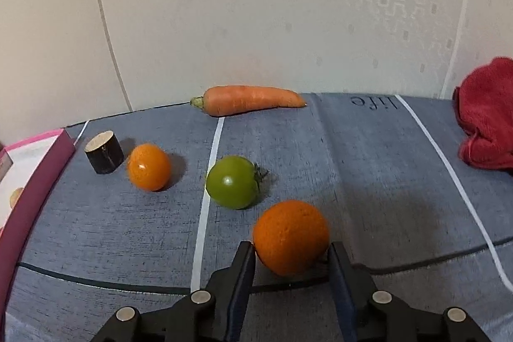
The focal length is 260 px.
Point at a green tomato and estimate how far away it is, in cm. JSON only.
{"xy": [232, 185], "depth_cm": 14.7}
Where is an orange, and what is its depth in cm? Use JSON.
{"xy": [290, 236], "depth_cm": 10.9}
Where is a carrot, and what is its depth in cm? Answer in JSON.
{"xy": [225, 100], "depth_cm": 22.5}
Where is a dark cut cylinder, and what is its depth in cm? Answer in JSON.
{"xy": [105, 155], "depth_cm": 18.0}
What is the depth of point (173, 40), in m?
0.21
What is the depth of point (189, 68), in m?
0.24
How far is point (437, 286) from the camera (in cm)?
12.1
